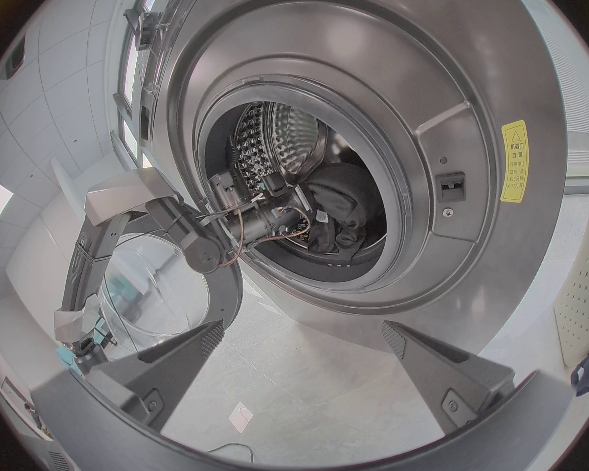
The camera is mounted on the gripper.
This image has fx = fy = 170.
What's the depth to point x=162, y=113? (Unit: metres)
0.190m
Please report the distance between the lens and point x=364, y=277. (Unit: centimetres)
21.9cm
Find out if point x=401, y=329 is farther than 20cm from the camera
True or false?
false
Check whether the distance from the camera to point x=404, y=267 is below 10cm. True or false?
false
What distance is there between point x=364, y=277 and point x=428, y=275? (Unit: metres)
0.083m
